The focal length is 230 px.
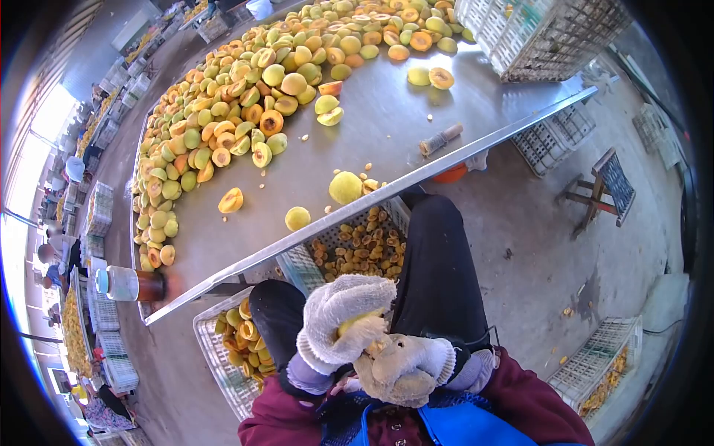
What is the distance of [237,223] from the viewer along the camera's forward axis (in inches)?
19.97

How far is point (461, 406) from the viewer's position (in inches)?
7.11

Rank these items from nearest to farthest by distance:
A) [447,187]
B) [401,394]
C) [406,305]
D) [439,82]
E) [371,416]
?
[401,394] < [371,416] < [406,305] < [439,82] < [447,187]

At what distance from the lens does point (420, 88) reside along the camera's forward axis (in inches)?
19.10

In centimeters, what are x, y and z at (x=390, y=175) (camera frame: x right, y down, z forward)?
(8.1, -9.1, 45.1)

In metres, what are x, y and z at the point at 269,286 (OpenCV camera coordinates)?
(-0.176, 0.144, 0.464)

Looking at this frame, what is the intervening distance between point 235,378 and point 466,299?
80.4cm

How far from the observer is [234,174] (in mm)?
544

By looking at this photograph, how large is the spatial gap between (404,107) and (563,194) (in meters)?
0.89

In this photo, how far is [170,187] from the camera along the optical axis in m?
0.54

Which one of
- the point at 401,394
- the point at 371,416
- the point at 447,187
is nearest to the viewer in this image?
the point at 401,394

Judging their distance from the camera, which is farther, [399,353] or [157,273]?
[157,273]

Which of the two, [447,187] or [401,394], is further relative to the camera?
[447,187]

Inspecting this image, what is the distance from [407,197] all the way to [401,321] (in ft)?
0.98

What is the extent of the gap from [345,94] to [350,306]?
0.53 meters

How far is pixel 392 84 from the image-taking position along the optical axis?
50.7cm

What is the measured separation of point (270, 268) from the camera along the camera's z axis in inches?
35.17

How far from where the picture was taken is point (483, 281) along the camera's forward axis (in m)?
0.71

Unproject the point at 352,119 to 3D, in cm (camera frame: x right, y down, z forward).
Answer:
(0.5, -24.0, 50.0)

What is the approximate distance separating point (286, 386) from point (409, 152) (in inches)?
18.59

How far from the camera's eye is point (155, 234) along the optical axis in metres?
0.51

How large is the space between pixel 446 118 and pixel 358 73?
27.5 centimetres

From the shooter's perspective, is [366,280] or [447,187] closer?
[366,280]
